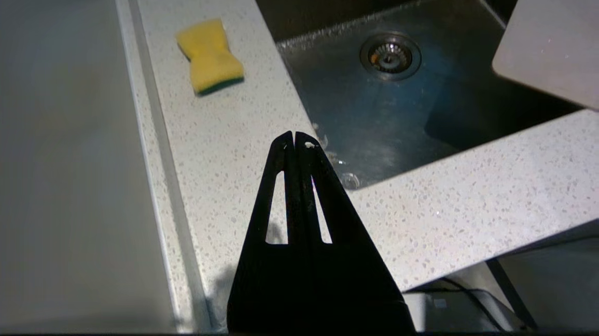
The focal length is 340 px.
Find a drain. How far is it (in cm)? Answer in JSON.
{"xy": [390, 57], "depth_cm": 61.0}
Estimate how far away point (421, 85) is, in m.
0.58
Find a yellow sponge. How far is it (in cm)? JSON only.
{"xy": [217, 68], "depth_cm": 38.0}
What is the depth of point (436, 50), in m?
0.61
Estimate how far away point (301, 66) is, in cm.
62.1
